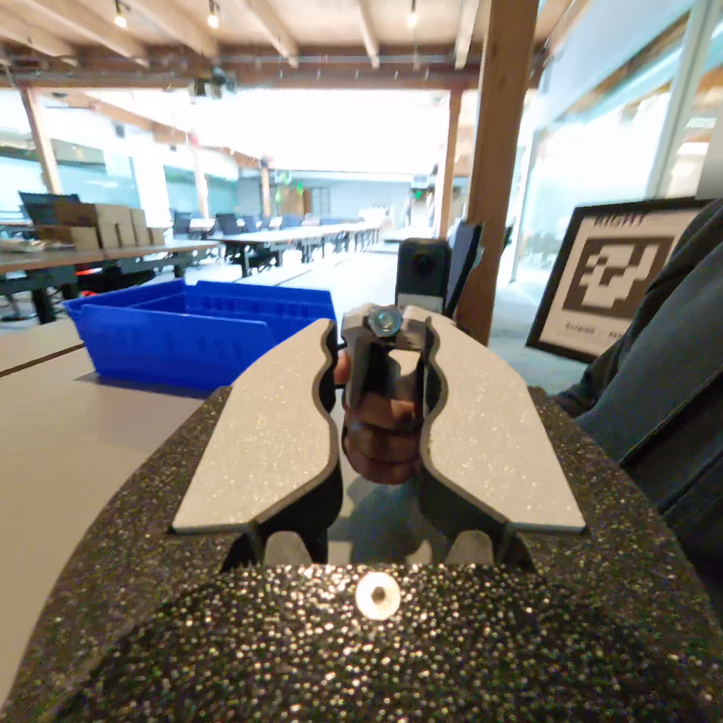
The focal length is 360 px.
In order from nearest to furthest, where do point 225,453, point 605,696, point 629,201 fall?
point 605,696
point 225,453
point 629,201

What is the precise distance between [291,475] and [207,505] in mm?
15

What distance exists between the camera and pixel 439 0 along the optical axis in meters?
4.02

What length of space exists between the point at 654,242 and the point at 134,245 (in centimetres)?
304.5

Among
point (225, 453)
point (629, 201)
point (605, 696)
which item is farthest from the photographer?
point (629, 201)

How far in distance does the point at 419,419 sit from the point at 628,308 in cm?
57.2

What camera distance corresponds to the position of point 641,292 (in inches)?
23.09

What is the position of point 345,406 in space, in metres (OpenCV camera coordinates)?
(-0.011, 0.032, 0.250)

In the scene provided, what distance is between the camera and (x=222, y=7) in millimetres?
4481

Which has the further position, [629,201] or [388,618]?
[629,201]

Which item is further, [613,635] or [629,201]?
[629,201]

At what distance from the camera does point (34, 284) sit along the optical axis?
1807mm

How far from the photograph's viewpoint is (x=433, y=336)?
4.58 inches

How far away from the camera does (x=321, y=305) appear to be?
60.4 cm

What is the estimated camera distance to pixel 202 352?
450 mm

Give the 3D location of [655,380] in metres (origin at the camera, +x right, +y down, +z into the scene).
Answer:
(0.188, 0.013, 0.218)

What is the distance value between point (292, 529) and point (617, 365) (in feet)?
1.14

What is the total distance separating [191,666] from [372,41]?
6208mm

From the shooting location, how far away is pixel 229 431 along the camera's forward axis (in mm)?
83

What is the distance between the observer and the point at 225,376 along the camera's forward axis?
461mm

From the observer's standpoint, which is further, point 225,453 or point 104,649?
point 225,453

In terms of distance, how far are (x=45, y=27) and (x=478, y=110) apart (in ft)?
23.03

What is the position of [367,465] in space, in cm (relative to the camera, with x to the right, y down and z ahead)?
(0.5, 7.4, 25.4)
